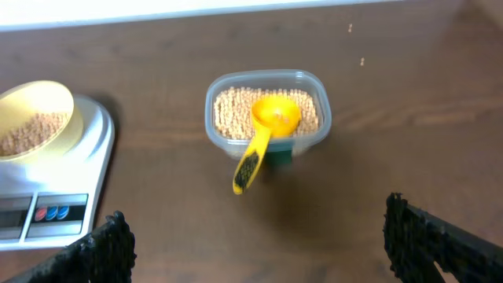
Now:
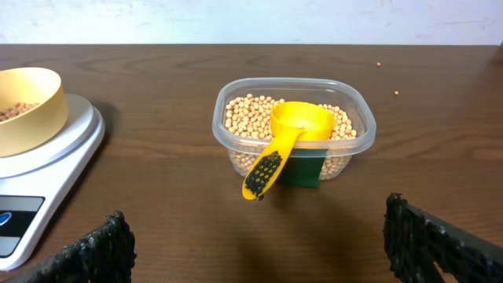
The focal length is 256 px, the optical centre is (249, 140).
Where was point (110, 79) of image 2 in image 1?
[102, 69]
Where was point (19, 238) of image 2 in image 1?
[81, 221]
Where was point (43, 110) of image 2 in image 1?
[68, 128]
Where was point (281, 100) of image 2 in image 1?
[259, 89]
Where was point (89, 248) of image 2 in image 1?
on the gripper
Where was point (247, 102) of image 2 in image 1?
[231, 95]
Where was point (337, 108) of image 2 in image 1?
[305, 94]
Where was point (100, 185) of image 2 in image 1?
[124, 176]
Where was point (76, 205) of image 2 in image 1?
[110, 193]
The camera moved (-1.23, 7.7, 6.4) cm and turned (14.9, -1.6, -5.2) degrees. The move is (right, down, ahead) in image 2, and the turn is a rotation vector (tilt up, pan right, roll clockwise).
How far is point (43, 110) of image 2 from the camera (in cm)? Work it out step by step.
In image 1: (68, 128)
Lens distortion: small
Corrected for the turn = (68, 128) rotated by (-14.9, 1.6, 5.2) degrees = (75, 179)
Disparity in y = 179 - 110 = 69 px
Pixels from centre = 179 - 140 = 39 px
Depth = (focal length × move down - pixels from centre × move ahead) / disparity = (256 × 7.7 - 39 × 6.4) / 69 = (1971.2 - 249.6) / 69 = 1721.6 / 69 = 25.0 cm
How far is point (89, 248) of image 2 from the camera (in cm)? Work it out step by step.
In image 1: it moves with the camera, so can't triangulate
Depth ≈ 7.5 cm
